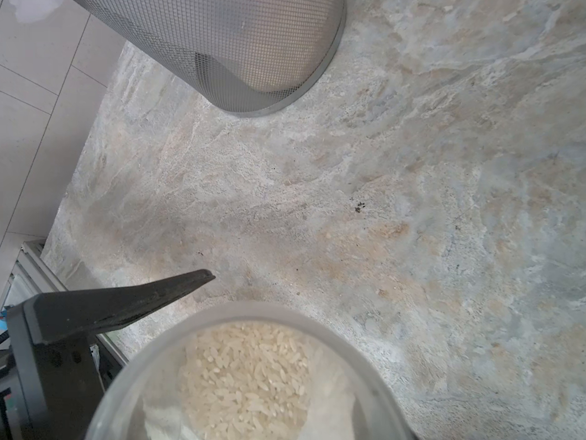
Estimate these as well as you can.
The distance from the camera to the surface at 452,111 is 33.9cm.
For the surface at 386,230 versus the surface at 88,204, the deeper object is the surface at 88,204.
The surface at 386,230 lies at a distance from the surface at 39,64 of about 63.5cm.
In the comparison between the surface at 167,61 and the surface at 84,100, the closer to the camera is the surface at 167,61.
